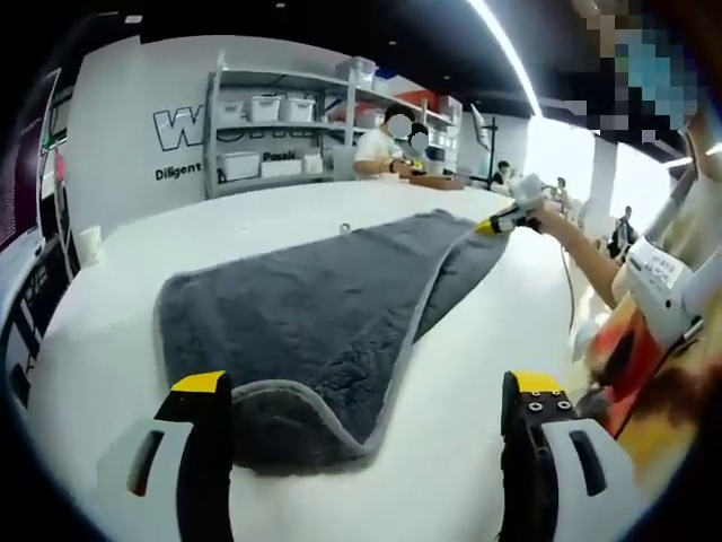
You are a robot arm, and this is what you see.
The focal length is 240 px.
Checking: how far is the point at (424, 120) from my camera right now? 320 cm
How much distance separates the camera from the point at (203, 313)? 21 cm
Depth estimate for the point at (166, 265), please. 30 cm
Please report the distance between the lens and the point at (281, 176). 227 cm
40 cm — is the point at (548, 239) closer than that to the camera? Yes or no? no
